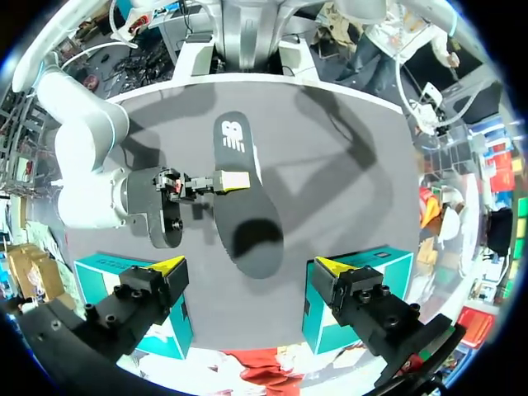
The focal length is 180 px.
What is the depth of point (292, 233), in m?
0.50
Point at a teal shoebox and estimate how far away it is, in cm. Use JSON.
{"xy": [178, 333], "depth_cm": 33.6}
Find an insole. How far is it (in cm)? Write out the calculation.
Location: (246, 214)
Endpoints: (214, 205), (263, 189)
Apparent size = sqrt((263 - 214)^2 + (205 - 189)^2) = 52 px
Physical size: about 7.2 cm
Distance from the camera = focal length * physical size / apparent size = 180 * 7.2 / 52 = 24.9 cm
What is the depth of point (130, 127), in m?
0.47
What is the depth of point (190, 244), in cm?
47.0
